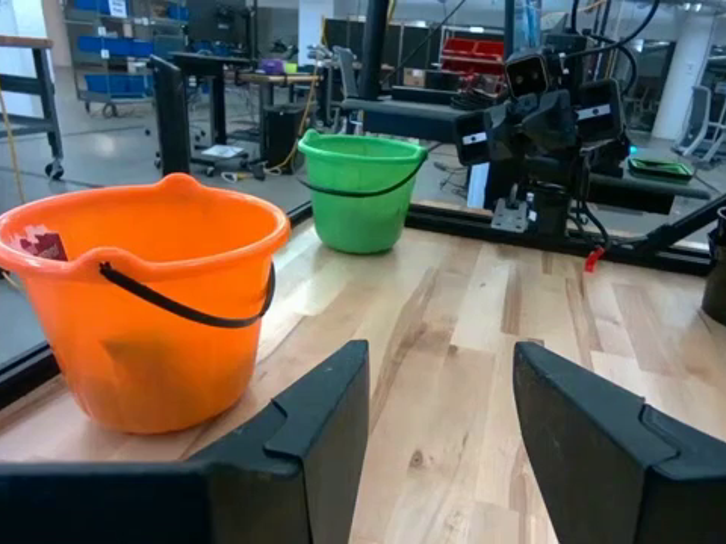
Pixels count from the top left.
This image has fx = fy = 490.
find the forward offset of the orange bucket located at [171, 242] from the fingertips along the gripper's pointing direction
A: 60 millimetres B: 128 millimetres C: 273 millimetres
C
Relative to my gripper, is the orange bucket on the left or the right?
A: left B: right
A
